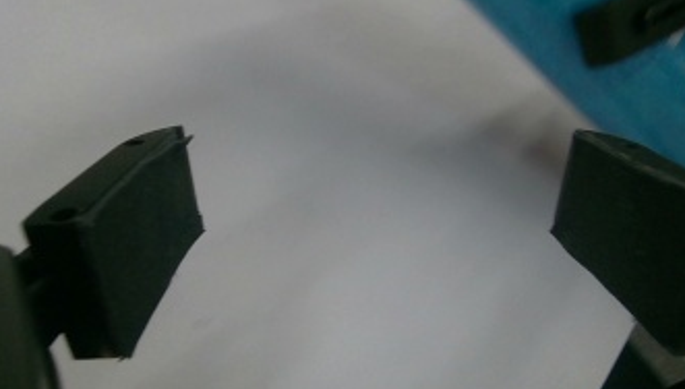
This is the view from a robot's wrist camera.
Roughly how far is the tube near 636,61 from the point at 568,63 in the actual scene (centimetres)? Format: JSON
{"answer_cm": 2.6}
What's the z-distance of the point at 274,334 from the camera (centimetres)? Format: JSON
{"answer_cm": 16.5}
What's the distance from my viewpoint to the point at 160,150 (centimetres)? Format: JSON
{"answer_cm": 8.5}
